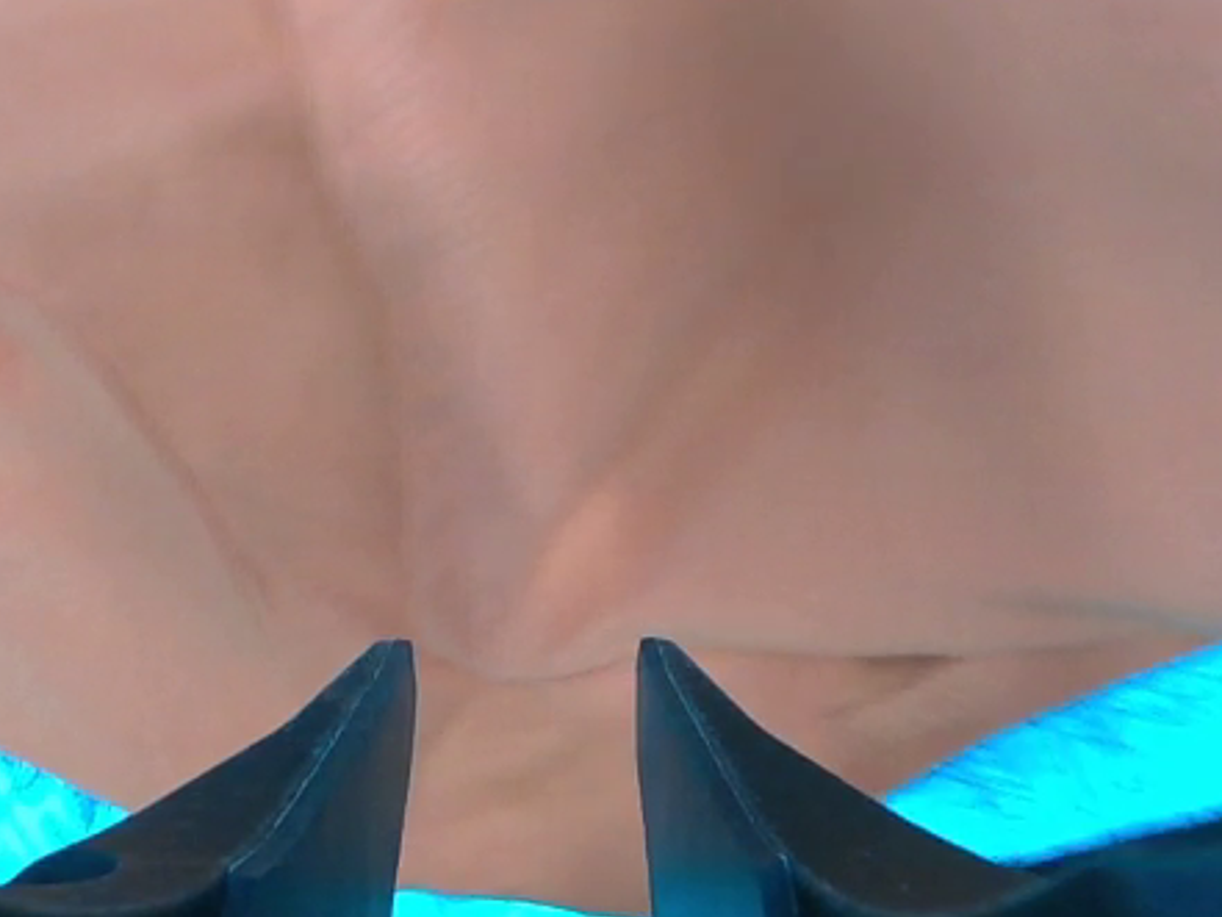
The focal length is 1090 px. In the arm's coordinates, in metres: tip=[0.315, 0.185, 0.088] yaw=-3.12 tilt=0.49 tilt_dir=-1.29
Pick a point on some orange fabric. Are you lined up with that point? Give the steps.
Orange fabric: pixel (843, 275)
Going straight down, the gripper lands at: (579, 477)
Gap right in the picture: about 0.047 m
Gap up in the picture: about 0.041 m
Picture right, in the arm's axes = (cos(yaw), sin(yaw)) = (cos(-3.12), sin(-3.12)) = (-1.000, -0.022)
Picture up, in the arm's axes = (-sin(yaw), cos(yaw)) = (0.022, -1.000)
Move = gap right * picture right + gap up * picture up = 0.047 * (-1.000, -0.022) + 0.041 * (0.022, -1.000) = (-0.046, -0.042) m
New position = tip + move = (0.315, 0.185) + (-0.046, -0.042) = (0.269, 0.143) m
Length of the move = sqrt((-0.046)^2 + (-0.042)^2) = 0.062 m
Lined up (within 0.02 m)? 0.062 >= 0.02, so no
